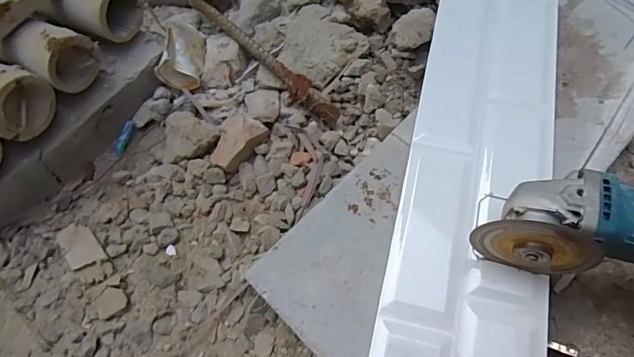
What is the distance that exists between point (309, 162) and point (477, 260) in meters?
0.236

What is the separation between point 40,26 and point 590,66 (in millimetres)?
665

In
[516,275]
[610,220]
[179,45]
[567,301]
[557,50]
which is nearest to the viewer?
[610,220]

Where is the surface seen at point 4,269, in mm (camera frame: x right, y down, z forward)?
(-380, 111, 526)

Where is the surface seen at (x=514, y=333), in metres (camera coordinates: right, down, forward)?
(0.176, 0.138, 0.379)

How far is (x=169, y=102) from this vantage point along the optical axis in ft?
2.018

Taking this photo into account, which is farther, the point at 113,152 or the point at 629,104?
the point at 113,152

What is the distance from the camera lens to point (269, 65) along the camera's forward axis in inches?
23.33

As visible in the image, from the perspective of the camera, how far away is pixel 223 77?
62.0 cm

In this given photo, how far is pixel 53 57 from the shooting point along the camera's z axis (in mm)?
503

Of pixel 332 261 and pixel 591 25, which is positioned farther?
pixel 591 25

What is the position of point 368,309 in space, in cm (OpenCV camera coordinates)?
(4.8, 12.3, 40.4)

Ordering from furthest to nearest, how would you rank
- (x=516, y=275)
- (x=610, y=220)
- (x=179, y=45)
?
(x=179, y=45), (x=516, y=275), (x=610, y=220)

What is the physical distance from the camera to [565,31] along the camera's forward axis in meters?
0.536

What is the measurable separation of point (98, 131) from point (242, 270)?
0.962 feet

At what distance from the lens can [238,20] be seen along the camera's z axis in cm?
64.4

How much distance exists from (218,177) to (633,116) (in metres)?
0.497

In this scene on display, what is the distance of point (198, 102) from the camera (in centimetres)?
60.8

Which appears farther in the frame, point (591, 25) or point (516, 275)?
point (591, 25)

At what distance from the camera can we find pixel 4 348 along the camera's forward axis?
490 millimetres

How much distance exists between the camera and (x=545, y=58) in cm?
51.9

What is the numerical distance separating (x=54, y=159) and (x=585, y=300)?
666 millimetres

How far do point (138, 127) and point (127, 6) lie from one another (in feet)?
0.539
